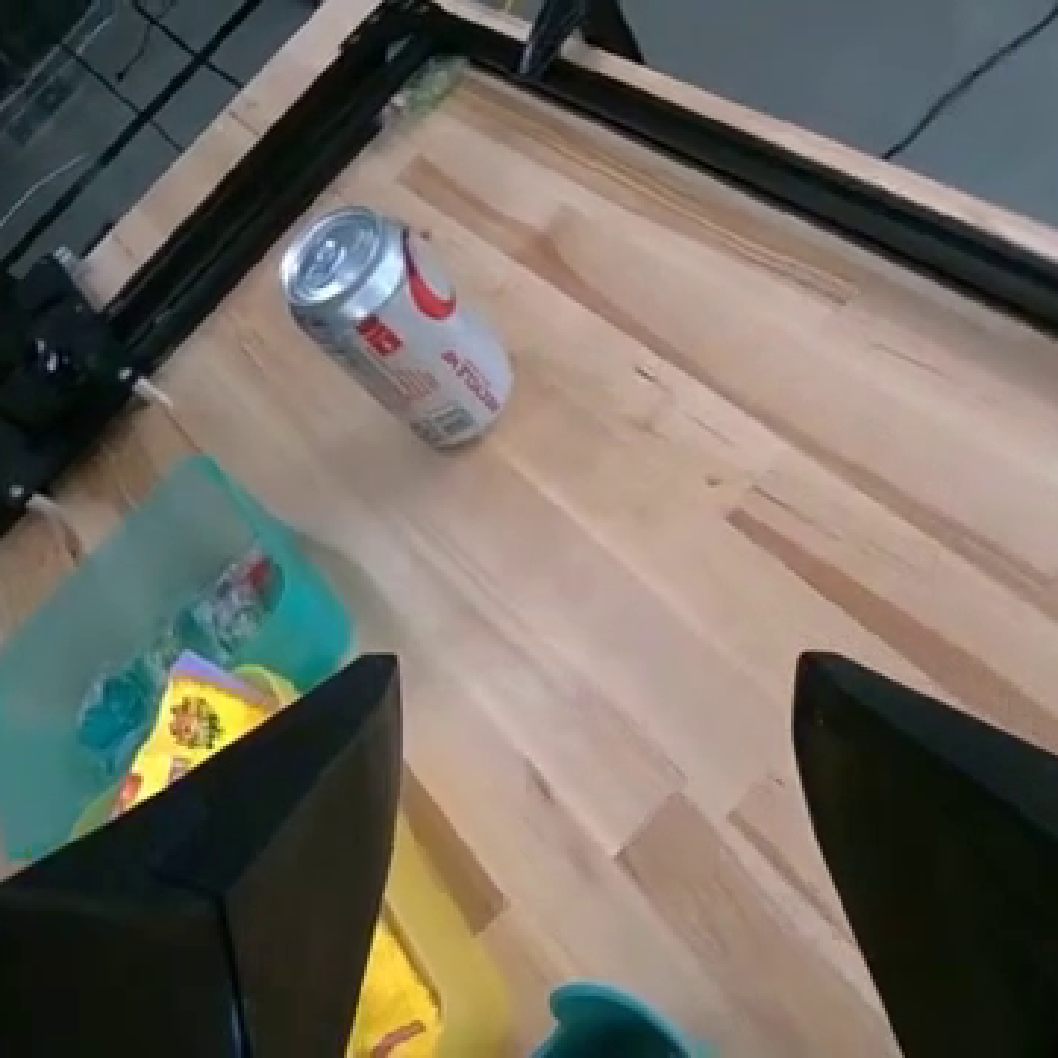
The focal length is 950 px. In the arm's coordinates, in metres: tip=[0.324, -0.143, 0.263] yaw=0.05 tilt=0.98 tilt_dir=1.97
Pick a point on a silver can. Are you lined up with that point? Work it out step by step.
Silver can: at (374, 304)
Spot straight below the gripper: (924, 949)
Error right in the picture ≈ -0.159 m
Error up in the picture ≈ 0.254 m
Picture right, in the arm's axes = (cos(yaw), sin(yaw)) = (cos(0.05), sin(0.05)) = (0.999, 0.050)
Picture up, in the arm's axes = (-sin(yaw), cos(yaw)) = (-0.050, 0.999)
Move = error right · picture right + error up · picture up = -0.159 · (0.999, 0.050) + 0.254 · (-0.050, 0.999) = (-0.172, 0.246) m
New position = tip + move = (0.324, -0.143) + (-0.172, 0.246) = (0.152, 0.103) m
Distance to move = √((-0.172)² + 0.246²) = 0.300 m
Lined up (within 0.02 m)? 0.300 ≥ 0.02, so no
